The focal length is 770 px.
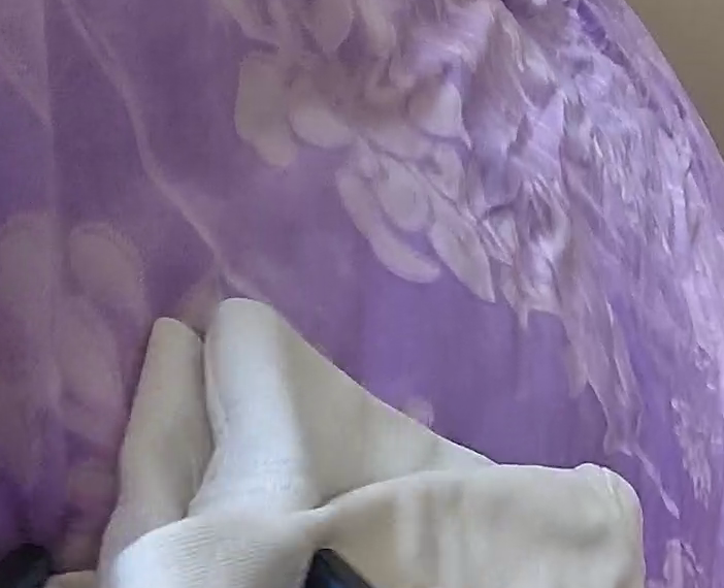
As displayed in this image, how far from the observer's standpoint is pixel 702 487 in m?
0.520

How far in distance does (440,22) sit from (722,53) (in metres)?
1.960

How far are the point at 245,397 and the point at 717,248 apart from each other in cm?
91.2

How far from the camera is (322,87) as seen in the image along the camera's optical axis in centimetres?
25.5

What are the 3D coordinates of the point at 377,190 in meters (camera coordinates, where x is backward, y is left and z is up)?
(-0.262, -0.006, 0.035)

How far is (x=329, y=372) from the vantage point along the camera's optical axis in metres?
0.175

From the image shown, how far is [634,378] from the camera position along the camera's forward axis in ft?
1.468

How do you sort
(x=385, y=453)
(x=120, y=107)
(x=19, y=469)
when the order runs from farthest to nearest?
(x=385, y=453)
(x=120, y=107)
(x=19, y=469)

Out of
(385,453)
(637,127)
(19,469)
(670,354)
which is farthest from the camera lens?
(637,127)

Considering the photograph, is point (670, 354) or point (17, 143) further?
point (670, 354)

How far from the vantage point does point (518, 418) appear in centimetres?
28.9

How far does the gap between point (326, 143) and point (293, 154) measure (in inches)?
0.77

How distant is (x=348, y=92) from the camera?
0.267 metres

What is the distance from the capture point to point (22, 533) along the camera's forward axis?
0.113 meters

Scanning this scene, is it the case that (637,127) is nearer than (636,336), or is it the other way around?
(636,336)

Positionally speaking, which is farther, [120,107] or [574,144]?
[574,144]

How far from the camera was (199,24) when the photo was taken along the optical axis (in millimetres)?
196

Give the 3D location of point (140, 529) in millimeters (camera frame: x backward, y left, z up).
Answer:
(-128, 39, -42)

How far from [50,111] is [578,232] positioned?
1.161ft

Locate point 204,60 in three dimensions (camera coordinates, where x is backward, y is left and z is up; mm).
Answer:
(-197, 40, 63)

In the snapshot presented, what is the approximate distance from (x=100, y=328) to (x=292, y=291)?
7.8 cm

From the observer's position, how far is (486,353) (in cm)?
28.2

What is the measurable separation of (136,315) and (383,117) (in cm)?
15.9
